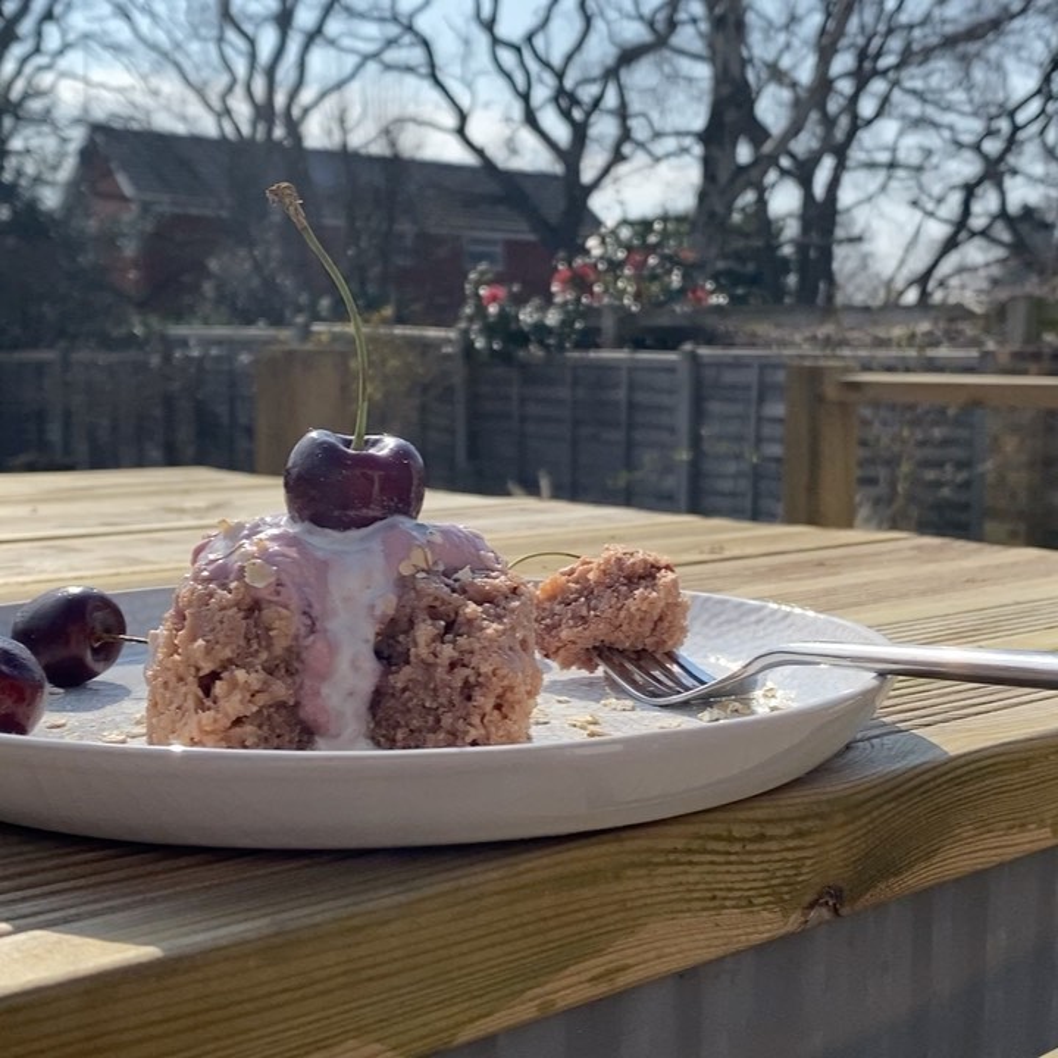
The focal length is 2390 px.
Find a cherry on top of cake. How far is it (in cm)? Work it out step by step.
Position in the image: (354, 456)
Opposite edges: (293, 185), (363, 526)
Size in the image = √((363 − 293)² + (526 − 185)²) = 348 px
True size ≈ 6.7 cm
Distance = focal length × true size / size in the image = 2390 × 6.7 / 348 = 46.0 cm
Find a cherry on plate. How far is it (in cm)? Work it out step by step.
Position in the image: (71, 634)
Opposite edges: (12, 626), (122, 639)
Size in the image = √((122 − 12)² + (639 − 626)²) = 111 px
True size ≈ 2.4 cm
Distance = focal length × true size / size in the image = 2390 × 2.4 / 111 = 51.7 cm
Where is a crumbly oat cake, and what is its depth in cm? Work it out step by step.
Position in the image: (346, 641)
Opposite edges: (155, 647), (531, 635)
Size in the image = √((531 − 155)² + (647 − 635)²) = 376 px
True size ≈ 7.2 cm
Distance = focal length × true size / size in the image = 2390 × 7.2 / 376 = 45.8 cm
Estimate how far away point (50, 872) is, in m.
0.43
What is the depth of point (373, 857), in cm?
43.9
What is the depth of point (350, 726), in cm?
45.6
